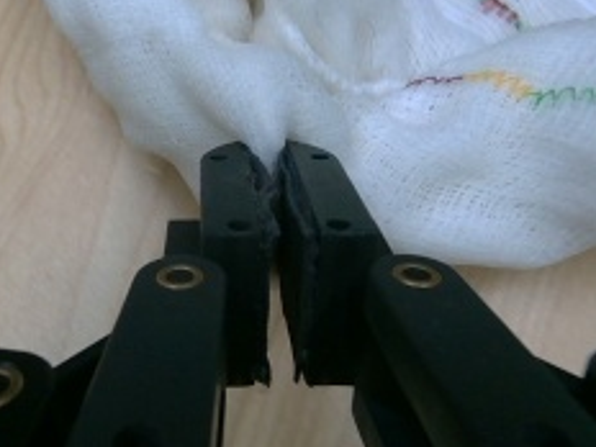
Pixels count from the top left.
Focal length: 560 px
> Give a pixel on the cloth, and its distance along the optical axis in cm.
(x=350, y=52), 13.1 cm
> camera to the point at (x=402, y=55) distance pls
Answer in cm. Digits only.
13.8
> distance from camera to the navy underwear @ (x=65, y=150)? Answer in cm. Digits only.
Not found
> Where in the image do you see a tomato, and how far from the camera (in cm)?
Not in this picture
